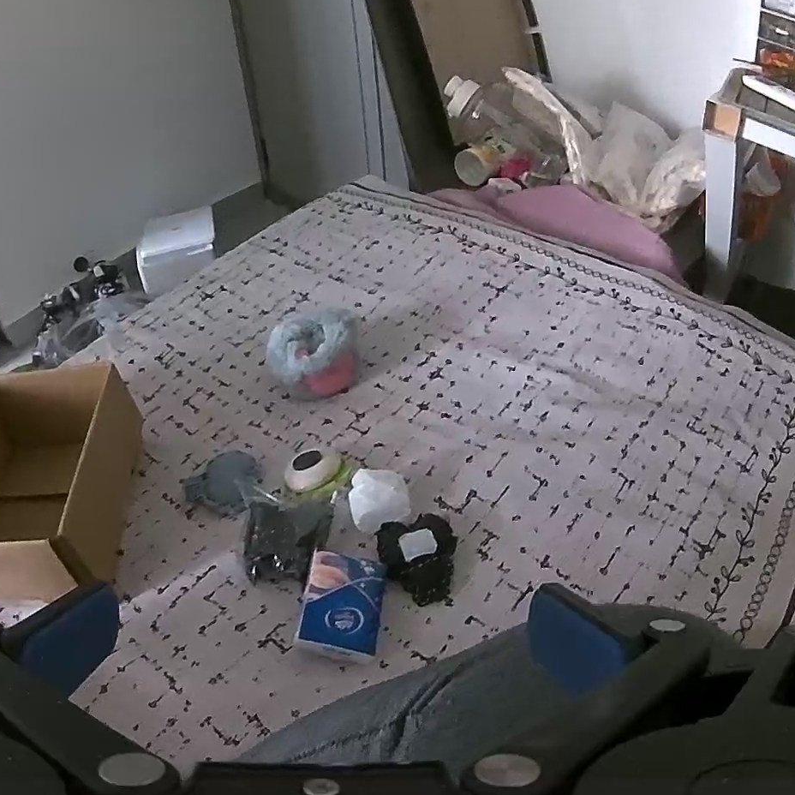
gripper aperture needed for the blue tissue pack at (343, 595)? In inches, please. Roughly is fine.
My estimate is 2 in.

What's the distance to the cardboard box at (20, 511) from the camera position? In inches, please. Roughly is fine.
Somewhere near 21 in.

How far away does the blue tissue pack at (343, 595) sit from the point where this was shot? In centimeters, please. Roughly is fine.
About 40 cm.

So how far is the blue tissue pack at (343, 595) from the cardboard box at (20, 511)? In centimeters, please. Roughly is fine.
Around 32 cm.

